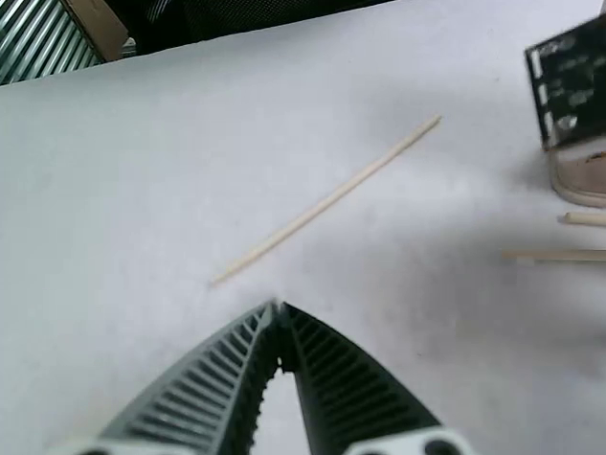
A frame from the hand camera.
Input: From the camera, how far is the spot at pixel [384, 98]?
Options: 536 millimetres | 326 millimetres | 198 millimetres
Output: 326 millimetres
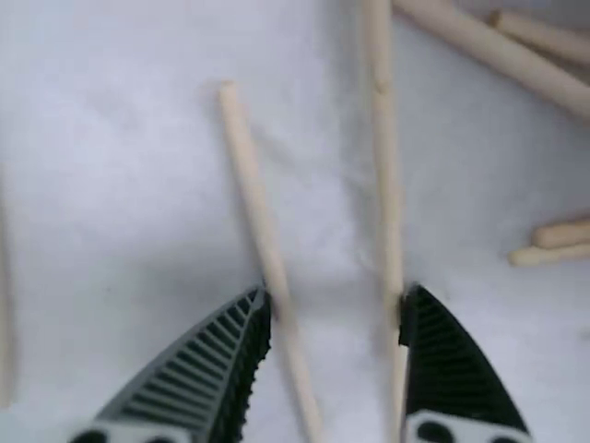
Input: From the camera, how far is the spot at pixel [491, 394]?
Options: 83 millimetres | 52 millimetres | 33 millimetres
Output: 83 millimetres
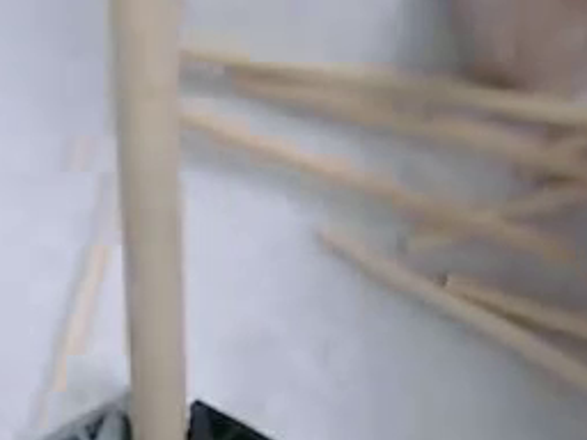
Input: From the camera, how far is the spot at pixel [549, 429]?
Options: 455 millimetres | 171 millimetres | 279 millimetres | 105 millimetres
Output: 279 millimetres
